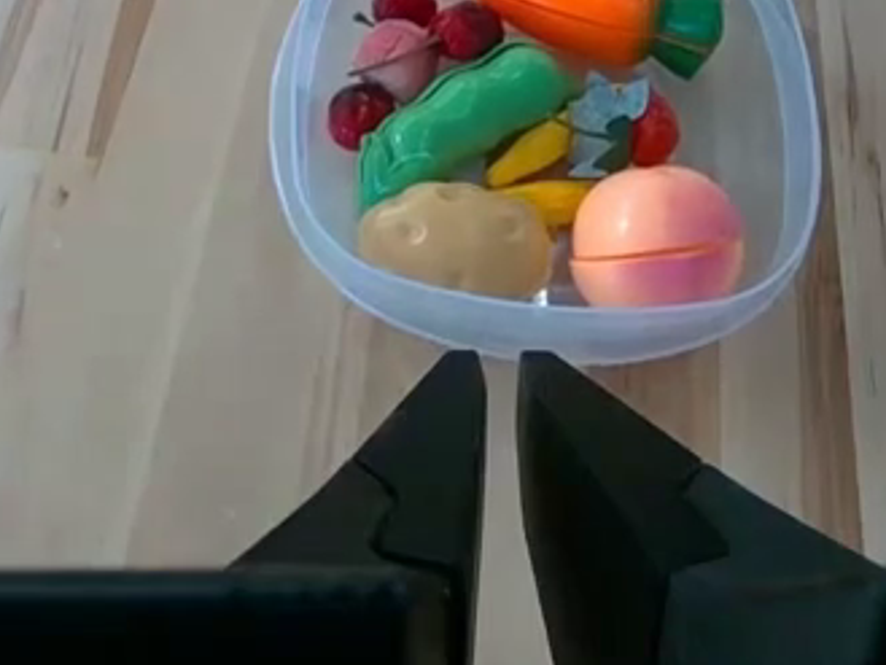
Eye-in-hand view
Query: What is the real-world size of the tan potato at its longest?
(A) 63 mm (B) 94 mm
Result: A
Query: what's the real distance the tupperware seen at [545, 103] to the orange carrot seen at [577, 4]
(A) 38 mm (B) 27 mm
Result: A
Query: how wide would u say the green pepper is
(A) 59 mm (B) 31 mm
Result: B
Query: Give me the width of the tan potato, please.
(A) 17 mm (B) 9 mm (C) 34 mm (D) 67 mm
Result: C
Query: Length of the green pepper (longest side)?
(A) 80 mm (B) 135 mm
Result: A
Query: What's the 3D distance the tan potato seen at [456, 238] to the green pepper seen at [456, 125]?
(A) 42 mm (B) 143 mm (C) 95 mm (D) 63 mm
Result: A
